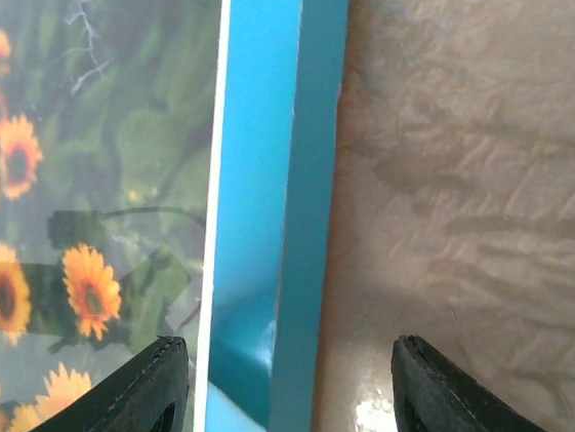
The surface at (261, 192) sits 88 mm from the camera.
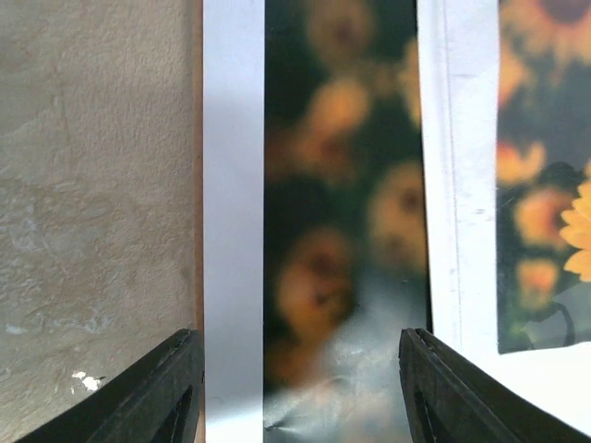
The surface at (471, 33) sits 113 mm from the camera.
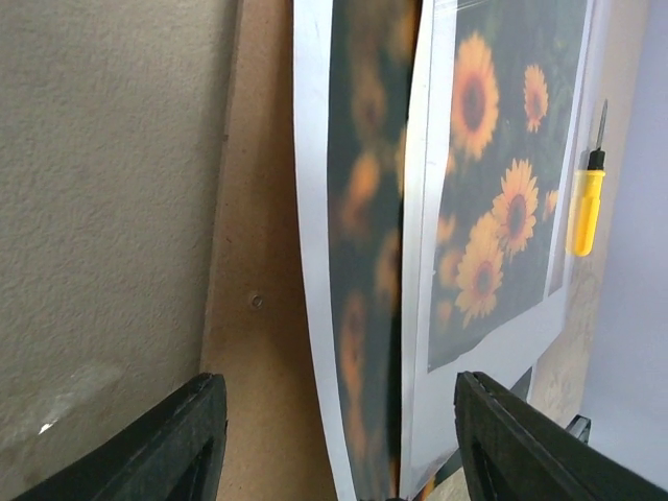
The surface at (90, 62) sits 77 mm from the camera.
